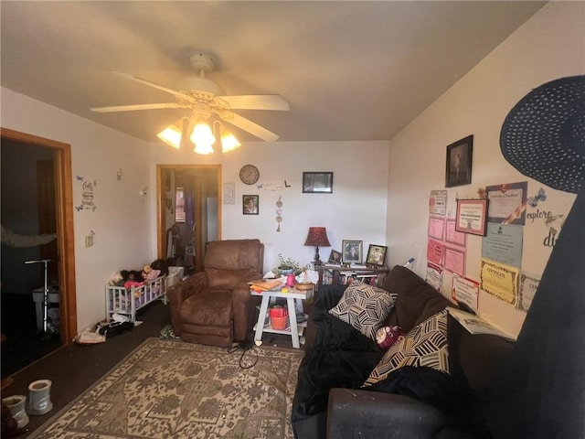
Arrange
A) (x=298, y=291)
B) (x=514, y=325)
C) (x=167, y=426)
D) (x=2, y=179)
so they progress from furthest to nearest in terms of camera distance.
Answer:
(x=2, y=179) > (x=298, y=291) > (x=167, y=426) > (x=514, y=325)

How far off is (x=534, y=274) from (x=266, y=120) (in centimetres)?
234

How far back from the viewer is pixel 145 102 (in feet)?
7.00

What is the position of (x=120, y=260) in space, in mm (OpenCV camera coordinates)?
(-2162, 510, 3148)

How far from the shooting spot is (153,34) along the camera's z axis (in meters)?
1.28

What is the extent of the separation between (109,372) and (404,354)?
2.29m

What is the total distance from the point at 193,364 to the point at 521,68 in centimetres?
293

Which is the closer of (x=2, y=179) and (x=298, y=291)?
(x=298, y=291)

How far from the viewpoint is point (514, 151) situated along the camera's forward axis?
2.01 feet

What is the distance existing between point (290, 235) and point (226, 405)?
2.11m

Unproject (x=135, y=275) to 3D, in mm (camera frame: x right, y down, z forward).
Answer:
(-1935, 694, 3098)

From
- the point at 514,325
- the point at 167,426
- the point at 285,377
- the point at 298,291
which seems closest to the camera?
the point at 514,325

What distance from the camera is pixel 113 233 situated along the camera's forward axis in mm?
3029

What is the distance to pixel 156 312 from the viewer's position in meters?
3.25

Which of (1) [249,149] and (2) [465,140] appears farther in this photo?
(1) [249,149]

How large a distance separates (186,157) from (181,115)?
1.22 metres

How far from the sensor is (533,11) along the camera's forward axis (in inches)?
42.7

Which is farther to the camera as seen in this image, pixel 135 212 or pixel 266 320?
pixel 135 212

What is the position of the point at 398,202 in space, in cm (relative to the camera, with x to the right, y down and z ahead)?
(123, -20, 291)

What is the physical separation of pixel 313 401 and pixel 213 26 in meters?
1.95

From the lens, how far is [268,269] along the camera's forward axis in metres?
3.57

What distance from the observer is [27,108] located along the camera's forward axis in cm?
209

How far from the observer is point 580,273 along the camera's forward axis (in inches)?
20.7
